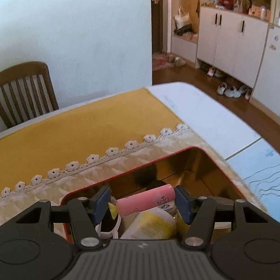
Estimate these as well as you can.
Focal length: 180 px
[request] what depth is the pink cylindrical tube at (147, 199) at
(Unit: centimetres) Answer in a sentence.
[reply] In camera coordinates, the pink cylindrical tube at (147, 199) has a depth of 14.4 centimetres.
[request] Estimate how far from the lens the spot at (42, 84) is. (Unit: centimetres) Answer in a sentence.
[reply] The camera sees the spot at (42, 84) at a depth of 81.4 centimetres.
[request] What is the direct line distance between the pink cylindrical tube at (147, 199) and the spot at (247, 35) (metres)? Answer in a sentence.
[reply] As the crow flies, the pink cylindrical tube at (147, 199) to the spot at (247, 35) is 2.065 metres.
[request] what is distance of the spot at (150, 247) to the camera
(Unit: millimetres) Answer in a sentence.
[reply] From the viewpoint of this photo, the spot at (150, 247) is 54 millimetres away.
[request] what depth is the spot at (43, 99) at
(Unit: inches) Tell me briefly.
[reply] The spot at (43, 99) is at a depth of 33.5 inches.
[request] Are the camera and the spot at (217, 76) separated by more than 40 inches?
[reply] yes
